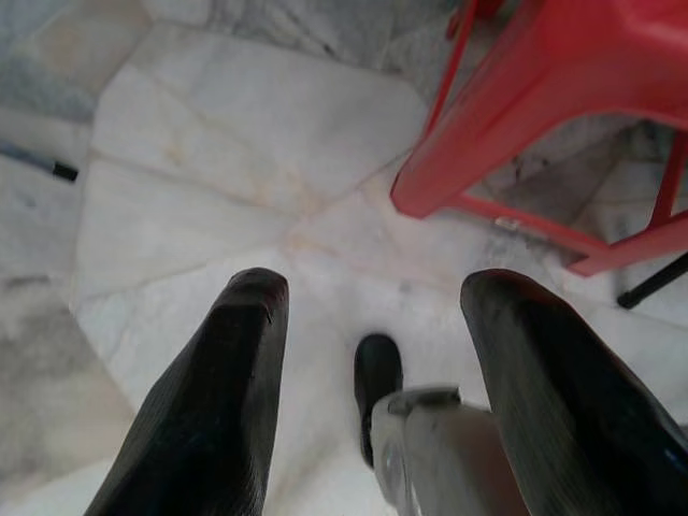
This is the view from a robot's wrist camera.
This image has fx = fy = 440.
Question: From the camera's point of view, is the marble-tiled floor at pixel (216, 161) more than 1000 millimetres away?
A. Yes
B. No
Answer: B

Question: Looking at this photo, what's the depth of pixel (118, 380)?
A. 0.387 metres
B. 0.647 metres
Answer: B

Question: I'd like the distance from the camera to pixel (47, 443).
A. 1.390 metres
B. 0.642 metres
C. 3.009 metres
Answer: B

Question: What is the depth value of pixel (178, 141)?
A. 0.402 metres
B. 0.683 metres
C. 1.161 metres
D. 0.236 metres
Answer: B

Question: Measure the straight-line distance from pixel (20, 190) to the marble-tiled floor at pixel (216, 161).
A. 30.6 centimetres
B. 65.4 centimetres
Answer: A

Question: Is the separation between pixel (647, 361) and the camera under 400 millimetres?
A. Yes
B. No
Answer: B

